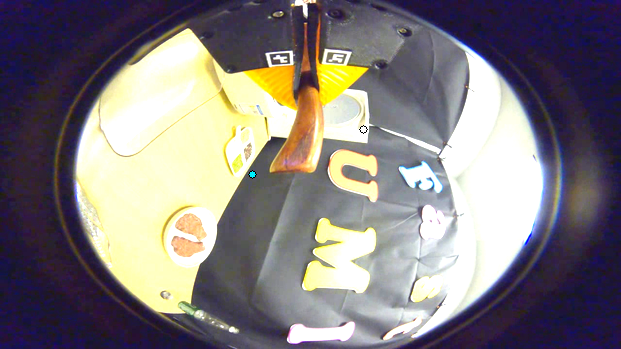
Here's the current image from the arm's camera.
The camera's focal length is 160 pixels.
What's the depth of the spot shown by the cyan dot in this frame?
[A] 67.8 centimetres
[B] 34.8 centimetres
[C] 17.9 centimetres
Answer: A
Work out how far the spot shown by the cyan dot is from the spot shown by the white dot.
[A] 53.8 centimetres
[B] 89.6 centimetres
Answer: A
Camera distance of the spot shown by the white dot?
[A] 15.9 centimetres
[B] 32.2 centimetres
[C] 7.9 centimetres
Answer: B
